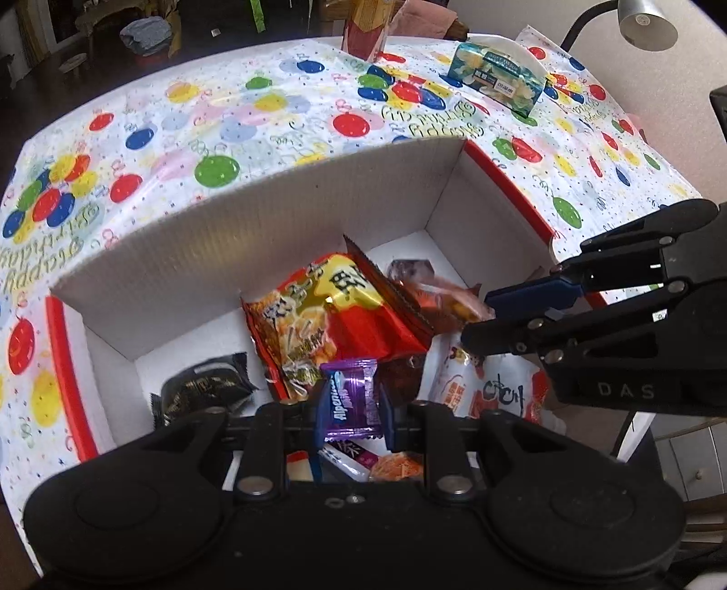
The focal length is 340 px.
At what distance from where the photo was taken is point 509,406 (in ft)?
0.548

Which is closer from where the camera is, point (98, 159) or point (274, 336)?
point (274, 336)

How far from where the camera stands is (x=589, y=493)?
1.86 inches

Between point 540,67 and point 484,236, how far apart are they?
0.425m

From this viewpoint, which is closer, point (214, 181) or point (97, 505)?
point (97, 505)

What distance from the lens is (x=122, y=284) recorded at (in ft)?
0.497

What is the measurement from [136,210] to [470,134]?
0.415 meters

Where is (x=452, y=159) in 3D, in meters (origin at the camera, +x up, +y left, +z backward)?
(0.110, -0.070, -0.225)

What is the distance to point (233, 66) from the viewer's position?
1.312 feet

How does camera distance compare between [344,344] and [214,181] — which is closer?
[344,344]

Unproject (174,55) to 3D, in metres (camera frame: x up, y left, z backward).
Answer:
(1.439, 1.033, -1.300)

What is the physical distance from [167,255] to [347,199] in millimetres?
115

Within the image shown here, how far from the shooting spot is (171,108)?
0.339 meters

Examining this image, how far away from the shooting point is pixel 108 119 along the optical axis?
0.320 m

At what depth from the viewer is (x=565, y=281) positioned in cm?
14.0

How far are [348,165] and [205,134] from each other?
0.805 ft

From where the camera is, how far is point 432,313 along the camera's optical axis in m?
0.197
